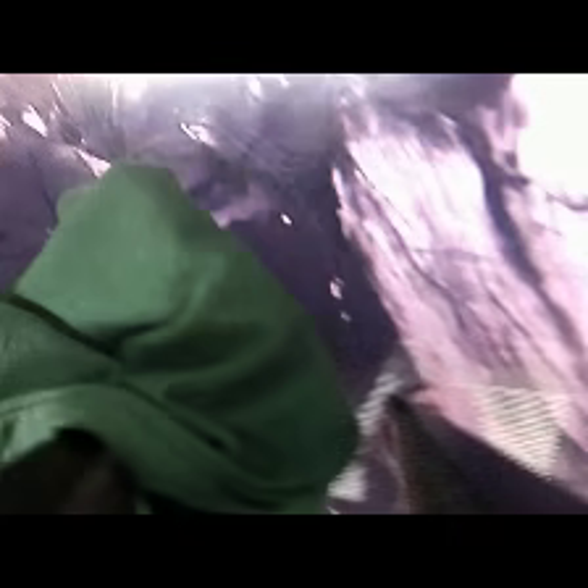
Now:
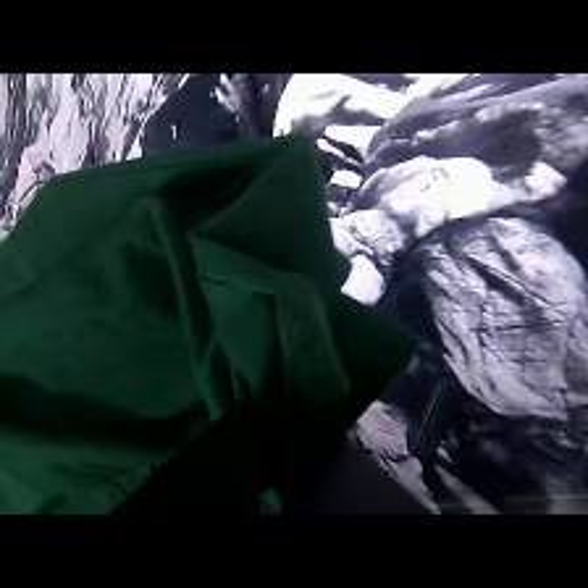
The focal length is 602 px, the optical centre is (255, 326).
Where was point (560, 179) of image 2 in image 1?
out of view
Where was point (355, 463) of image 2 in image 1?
on the gripper
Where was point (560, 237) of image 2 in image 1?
out of view
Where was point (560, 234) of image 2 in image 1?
out of view
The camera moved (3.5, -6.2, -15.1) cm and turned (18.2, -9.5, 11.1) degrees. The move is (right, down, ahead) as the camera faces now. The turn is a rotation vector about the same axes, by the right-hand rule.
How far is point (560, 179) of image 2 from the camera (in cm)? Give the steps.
Match in image 1: out of view, so can't triangulate
Depth ≈ 19.5 cm
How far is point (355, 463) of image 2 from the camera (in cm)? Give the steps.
Match in image 1: it moves with the camera, so can't triangulate
Depth ≈ 12.0 cm
